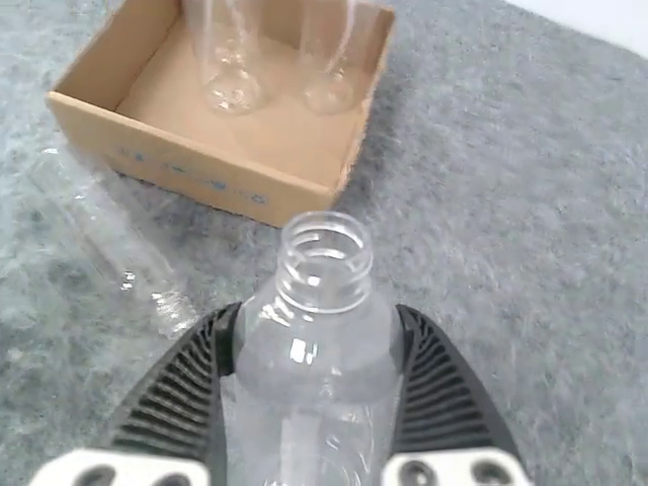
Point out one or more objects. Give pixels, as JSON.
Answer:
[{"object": "open-necked clear plastic bottle", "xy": [322, 305]}]

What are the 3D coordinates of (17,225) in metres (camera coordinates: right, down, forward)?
(-0.176, -0.010, 0.255)

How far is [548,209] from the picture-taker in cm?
29.6

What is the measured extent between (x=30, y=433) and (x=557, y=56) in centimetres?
42.7

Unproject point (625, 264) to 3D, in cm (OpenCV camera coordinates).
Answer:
(18.1, 1.3, 28.5)

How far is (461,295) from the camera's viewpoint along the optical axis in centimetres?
26.4

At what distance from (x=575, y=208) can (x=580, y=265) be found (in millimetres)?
42

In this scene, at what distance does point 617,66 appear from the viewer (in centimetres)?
36.6

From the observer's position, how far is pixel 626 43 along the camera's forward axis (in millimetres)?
405

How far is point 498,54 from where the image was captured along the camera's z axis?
0.360 m

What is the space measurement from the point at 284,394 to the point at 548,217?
0.239 meters

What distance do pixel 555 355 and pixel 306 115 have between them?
21.5 centimetres

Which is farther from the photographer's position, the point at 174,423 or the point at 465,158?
the point at 465,158

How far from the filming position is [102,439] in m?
0.079

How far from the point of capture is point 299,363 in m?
0.114

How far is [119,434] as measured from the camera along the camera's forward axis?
8.1 cm

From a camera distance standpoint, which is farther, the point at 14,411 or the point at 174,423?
the point at 14,411
